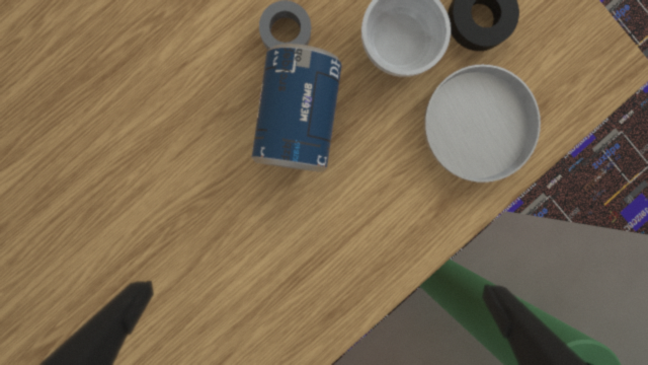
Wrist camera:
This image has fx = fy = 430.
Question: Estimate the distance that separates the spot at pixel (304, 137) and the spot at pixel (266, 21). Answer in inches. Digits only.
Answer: 5

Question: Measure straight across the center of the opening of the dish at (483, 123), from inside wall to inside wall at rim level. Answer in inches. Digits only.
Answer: 5

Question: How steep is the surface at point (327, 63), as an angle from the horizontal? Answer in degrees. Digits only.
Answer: 38

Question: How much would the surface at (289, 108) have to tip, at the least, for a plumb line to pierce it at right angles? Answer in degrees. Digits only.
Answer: 9

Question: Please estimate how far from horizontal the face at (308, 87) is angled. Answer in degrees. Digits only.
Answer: 13

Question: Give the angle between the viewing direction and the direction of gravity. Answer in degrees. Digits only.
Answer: 3

